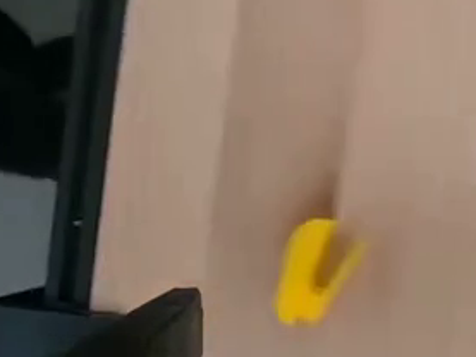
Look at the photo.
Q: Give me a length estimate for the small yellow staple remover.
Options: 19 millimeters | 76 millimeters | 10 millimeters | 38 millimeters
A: 38 millimeters
